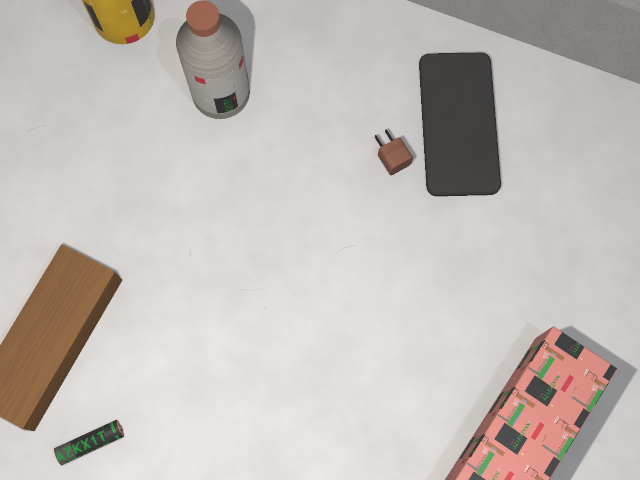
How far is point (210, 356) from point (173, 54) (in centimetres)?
33.4

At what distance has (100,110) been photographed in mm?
1002

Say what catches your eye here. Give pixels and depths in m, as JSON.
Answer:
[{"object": "block", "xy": [51, 334], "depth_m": 0.901}, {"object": "phone", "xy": [459, 124], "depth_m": 0.992}]

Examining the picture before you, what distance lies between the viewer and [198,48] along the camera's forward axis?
0.868m

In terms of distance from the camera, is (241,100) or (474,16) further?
(474,16)

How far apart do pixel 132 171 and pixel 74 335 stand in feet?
0.620

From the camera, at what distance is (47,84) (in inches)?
39.74

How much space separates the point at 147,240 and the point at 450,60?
0.377 metres

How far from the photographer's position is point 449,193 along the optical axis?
0.973 m

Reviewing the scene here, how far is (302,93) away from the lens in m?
1.008

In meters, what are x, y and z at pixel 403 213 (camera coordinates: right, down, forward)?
(0.087, -0.028, 0.975)

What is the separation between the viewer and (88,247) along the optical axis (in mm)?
964

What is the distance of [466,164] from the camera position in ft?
3.216

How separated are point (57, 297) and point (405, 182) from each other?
14.68 inches

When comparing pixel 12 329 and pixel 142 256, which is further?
pixel 142 256

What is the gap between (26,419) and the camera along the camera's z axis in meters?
0.880

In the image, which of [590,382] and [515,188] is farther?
[515,188]

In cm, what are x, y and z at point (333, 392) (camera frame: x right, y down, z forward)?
(1.3, 15.2, 92.7)
